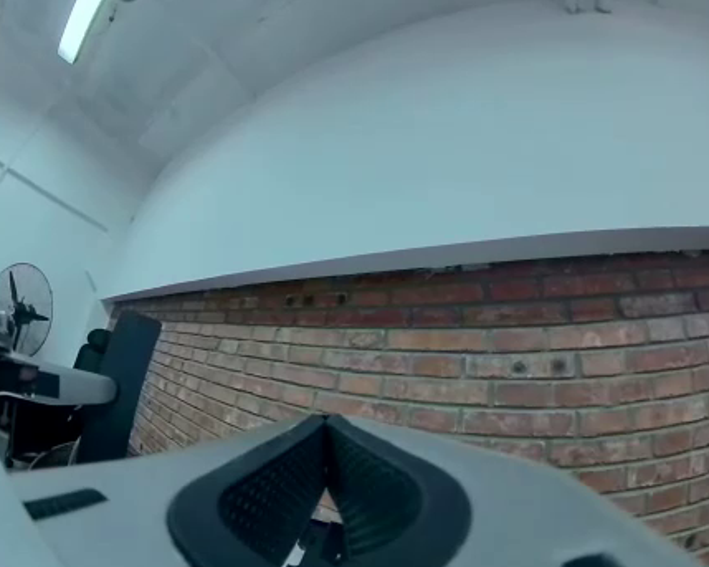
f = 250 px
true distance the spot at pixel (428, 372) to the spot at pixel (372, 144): 68 cm.
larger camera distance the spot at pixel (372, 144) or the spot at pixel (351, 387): The spot at pixel (372, 144).
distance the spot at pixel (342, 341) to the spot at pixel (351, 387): 13 cm.
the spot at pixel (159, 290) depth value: 109 cm.
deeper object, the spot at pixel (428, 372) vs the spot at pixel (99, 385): The spot at pixel (428, 372).
